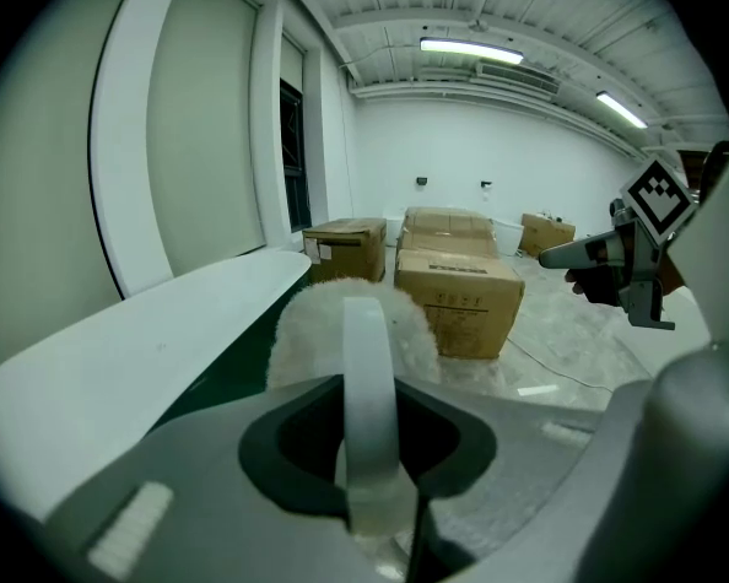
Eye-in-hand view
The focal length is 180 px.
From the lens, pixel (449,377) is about seventy-six centimetres away.
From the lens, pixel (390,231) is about two hundred fifty-seven centimetres away.
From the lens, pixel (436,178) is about two hundred fifty-three centimetres away.
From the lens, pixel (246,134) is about eighty-five centimetres away.
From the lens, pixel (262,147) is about ninety-three centimetres away.
